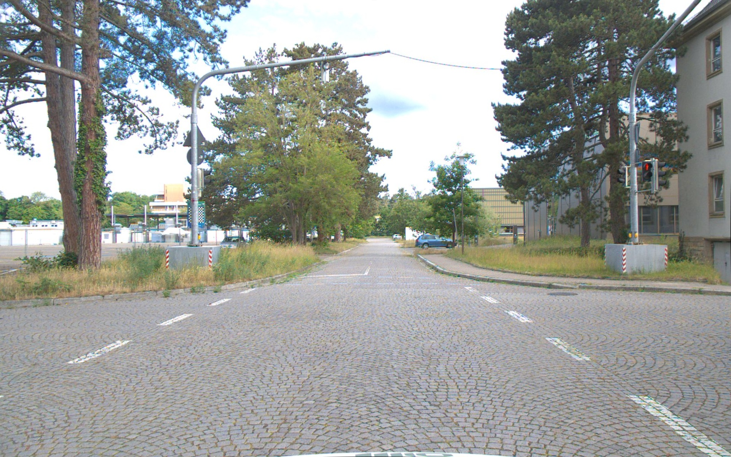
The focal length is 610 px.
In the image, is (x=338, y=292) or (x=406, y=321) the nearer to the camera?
(x=406, y=321)

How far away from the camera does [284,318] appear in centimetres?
1111

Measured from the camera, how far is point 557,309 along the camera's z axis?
1185 cm

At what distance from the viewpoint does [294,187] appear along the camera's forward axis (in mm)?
46948

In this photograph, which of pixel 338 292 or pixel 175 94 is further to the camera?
pixel 175 94

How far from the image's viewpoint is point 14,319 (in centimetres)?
1185

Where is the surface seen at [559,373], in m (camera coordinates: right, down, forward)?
(1.99, 1.51, 6.53)

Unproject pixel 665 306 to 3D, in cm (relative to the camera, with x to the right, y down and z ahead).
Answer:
(582, 154, 1217)

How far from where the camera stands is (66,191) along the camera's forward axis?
1983cm

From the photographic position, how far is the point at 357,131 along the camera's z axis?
60519 mm

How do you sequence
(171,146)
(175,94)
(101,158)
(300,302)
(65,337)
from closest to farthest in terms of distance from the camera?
1. (65,337)
2. (300,302)
3. (101,158)
4. (175,94)
5. (171,146)

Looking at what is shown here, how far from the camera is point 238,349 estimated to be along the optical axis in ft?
26.8

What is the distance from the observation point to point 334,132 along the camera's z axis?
56076 millimetres

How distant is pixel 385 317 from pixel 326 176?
1428 inches

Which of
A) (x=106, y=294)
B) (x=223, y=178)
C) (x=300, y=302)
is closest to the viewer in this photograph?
(x=300, y=302)

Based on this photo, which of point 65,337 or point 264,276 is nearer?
point 65,337

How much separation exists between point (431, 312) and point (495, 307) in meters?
1.43

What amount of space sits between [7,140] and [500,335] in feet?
73.5

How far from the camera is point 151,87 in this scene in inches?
887

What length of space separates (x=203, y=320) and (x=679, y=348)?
769 cm

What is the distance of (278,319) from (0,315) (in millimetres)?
6159

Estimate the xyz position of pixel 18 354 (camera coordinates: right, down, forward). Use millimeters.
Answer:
(-4738, 1661, 8246)

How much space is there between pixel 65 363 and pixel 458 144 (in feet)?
135
